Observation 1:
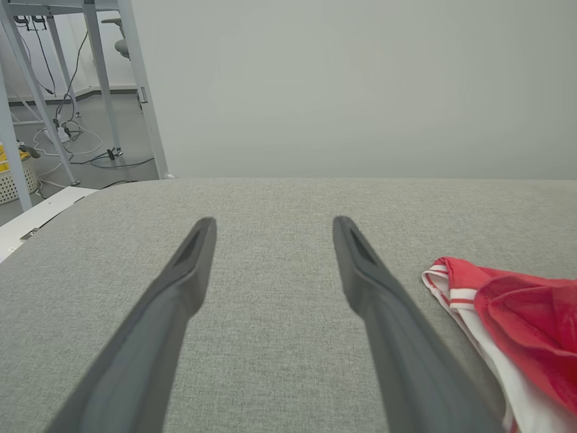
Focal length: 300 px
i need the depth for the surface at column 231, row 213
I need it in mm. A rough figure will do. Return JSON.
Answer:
{"estimate_mm": 362}
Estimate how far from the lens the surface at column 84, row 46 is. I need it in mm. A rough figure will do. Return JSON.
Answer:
{"estimate_mm": 2235}
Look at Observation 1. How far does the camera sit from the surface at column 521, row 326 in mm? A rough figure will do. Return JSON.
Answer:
{"estimate_mm": 202}
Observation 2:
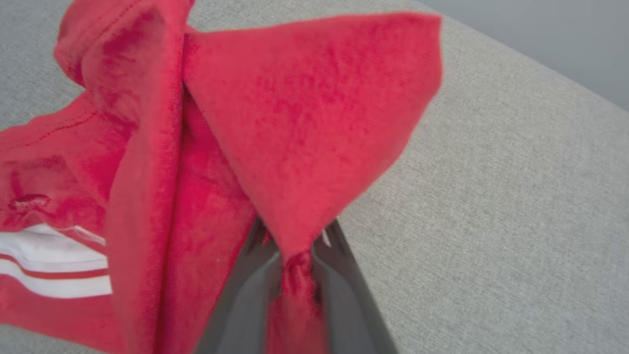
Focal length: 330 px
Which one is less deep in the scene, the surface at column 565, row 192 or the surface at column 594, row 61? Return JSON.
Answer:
{"estimate": "surface at column 565, row 192"}
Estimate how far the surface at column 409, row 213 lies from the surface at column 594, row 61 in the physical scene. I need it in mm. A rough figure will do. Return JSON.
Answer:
{"estimate_mm": 424}
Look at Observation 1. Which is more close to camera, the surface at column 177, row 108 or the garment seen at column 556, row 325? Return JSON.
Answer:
{"estimate": "garment seen at column 556, row 325"}
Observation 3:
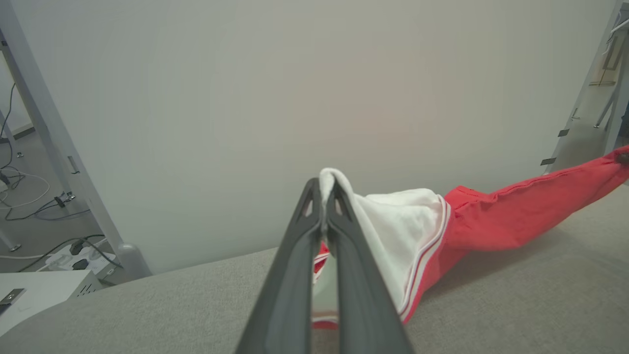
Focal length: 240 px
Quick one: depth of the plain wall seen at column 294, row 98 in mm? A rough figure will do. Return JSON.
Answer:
{"estimate_mm": 447}
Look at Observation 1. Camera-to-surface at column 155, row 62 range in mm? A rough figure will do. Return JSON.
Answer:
{"estimate_mm": 585}
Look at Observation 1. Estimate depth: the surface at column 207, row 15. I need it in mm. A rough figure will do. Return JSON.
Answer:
{"estimate_mm": 530}
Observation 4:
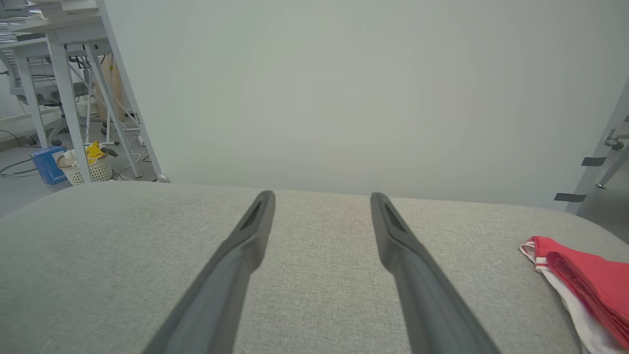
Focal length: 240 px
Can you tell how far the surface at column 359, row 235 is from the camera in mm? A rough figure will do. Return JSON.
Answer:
{"estimate_mm": 328}
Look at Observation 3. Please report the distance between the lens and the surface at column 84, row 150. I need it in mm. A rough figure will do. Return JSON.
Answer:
{"estimate_mm": 412}
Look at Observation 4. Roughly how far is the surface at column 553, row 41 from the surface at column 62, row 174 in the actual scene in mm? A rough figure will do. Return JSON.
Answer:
{"estimate_mm": 2371}
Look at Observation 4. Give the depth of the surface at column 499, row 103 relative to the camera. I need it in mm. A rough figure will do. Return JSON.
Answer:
{"estimate_mm": 491}
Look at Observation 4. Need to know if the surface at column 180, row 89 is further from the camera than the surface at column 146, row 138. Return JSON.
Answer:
{"estimate": false}
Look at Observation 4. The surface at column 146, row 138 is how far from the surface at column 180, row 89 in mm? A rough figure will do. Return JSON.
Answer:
{"estimate_mm": 247}
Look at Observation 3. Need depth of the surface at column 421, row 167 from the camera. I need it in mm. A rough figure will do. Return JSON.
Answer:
{"estimate_mm": 585}
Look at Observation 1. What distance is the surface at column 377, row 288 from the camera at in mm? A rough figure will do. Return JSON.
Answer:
{"estimate_mm": 77}
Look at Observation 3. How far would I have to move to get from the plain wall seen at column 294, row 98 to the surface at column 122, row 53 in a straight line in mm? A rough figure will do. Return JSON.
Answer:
{"estimate_mm": 282}
